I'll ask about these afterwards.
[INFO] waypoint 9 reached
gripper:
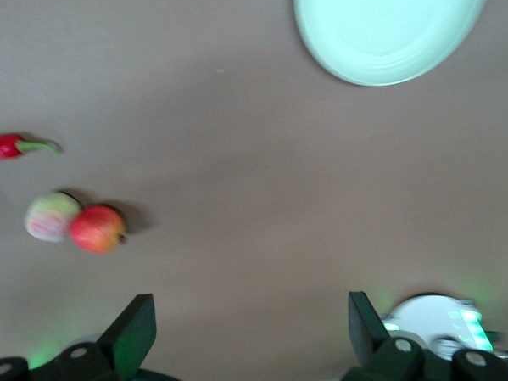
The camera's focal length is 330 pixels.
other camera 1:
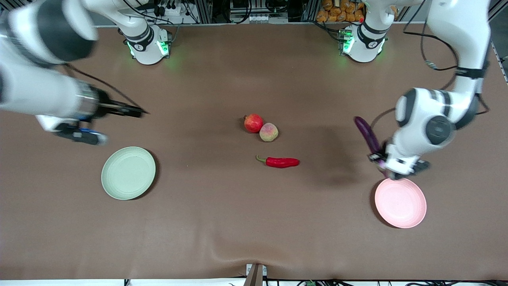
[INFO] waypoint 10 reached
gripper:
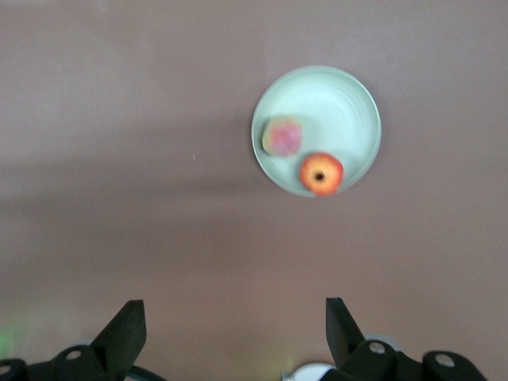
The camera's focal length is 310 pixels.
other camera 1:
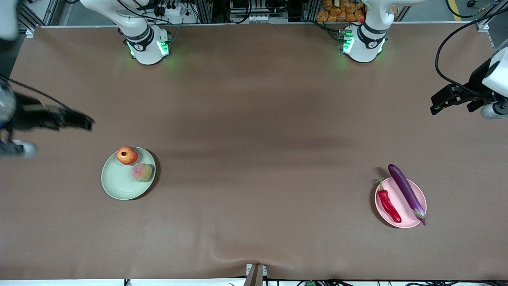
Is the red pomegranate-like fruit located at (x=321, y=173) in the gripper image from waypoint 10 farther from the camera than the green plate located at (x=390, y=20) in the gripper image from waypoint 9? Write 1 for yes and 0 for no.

1

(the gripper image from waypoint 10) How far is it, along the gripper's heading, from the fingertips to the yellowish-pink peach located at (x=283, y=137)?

39.7 cm

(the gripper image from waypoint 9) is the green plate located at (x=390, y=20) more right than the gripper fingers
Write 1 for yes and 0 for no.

1

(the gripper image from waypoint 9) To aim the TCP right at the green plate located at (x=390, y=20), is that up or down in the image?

Up

